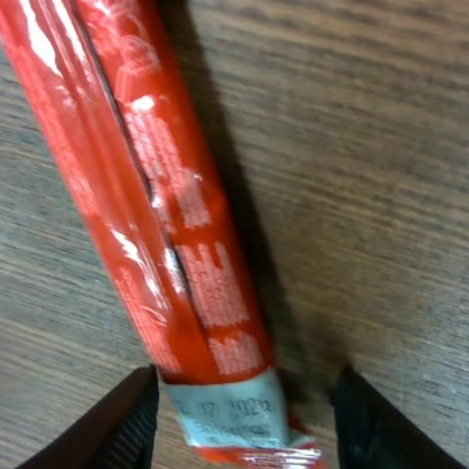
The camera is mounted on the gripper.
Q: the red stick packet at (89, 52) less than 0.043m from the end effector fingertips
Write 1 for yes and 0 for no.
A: 0
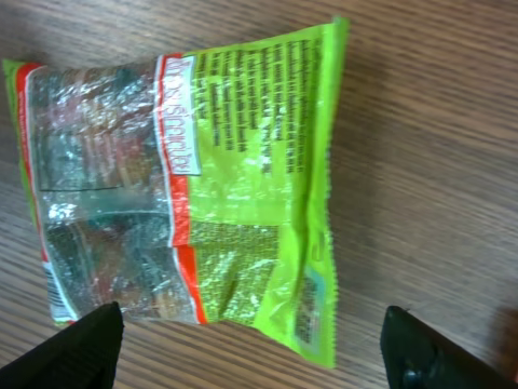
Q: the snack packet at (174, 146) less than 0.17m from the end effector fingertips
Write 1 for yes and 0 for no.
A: 1
